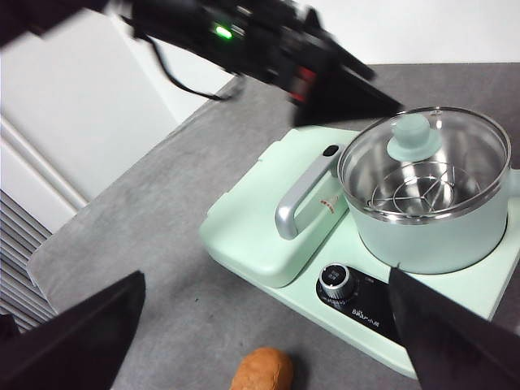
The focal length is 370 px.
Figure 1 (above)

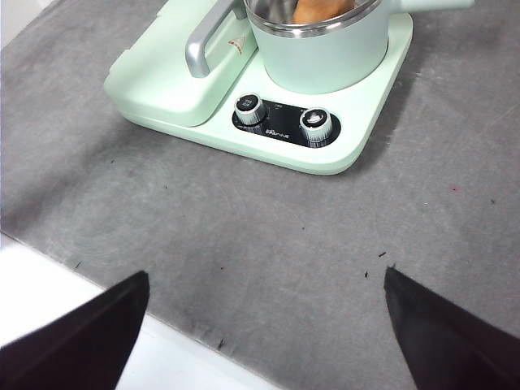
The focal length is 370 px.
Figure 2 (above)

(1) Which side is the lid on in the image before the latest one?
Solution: Right.
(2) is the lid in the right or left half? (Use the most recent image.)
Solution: Left.
